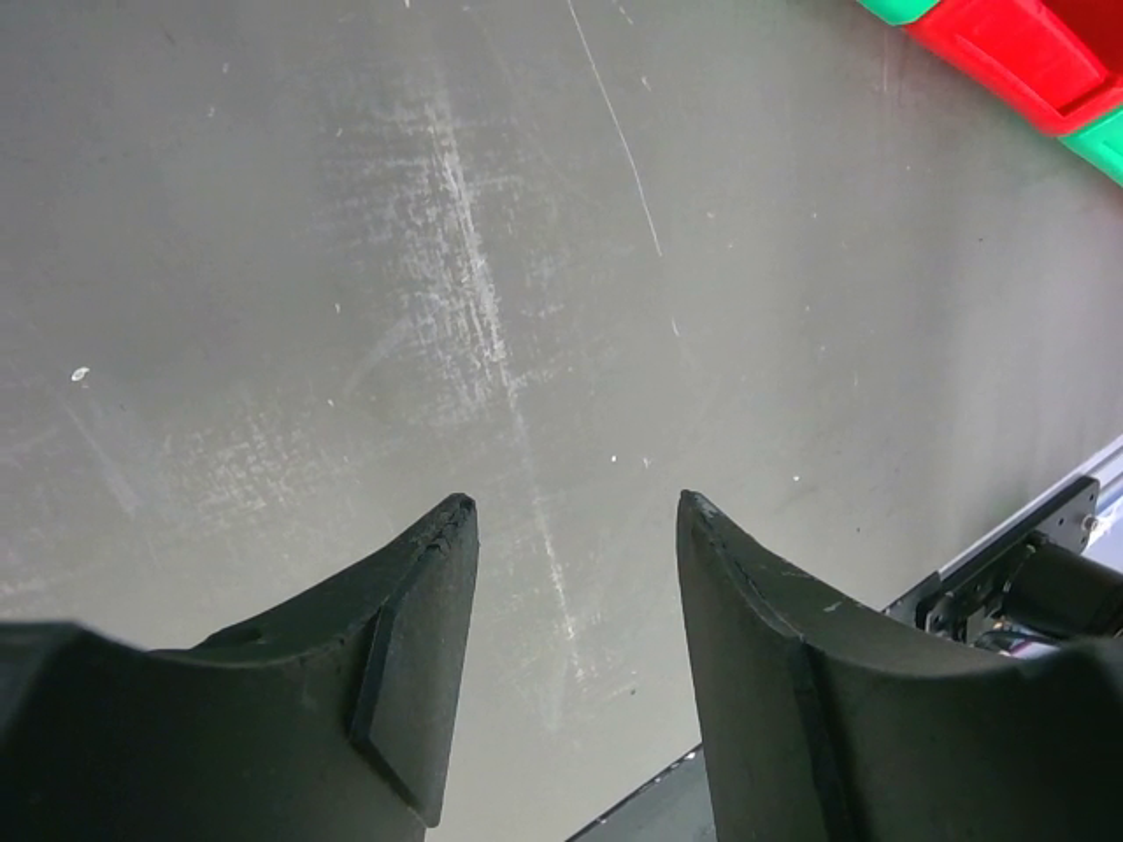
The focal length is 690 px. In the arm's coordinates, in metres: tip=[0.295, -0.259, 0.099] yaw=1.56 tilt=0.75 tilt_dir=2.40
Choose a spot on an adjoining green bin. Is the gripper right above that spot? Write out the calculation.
Adjoining green bin: pixel (1097, 141)
Where the gripper would land: (437, 409)
Error right in the picture ~ 0.293 m
Error up in the picture ~ 0.083 m
Picture right, in the arm's axes = (cos(yaw), sin(yaw)) = (cos(1.56), sin(1.56)) = (0.011, 1.000)
Picture up, in the arm's axes = (-sin(yaw), cos(yaw)) = (-1.000, 0.011)
Move = error right * picture right + error up * picture up = 0.293 * (0.011, 1.000) + 0.083 * (-1.000, 0.011) = (-0.080, 0.294) m
Target = tip + move = (0.295, -0.259) + (-0.080, 0.294) = (0.215, 0.035) m
Distance to move = sqrt((-0.080)**2 + 0.294**2) = 0.305 m
Lined up (within 0.02 m)? 0.305 >= 0.02, so no
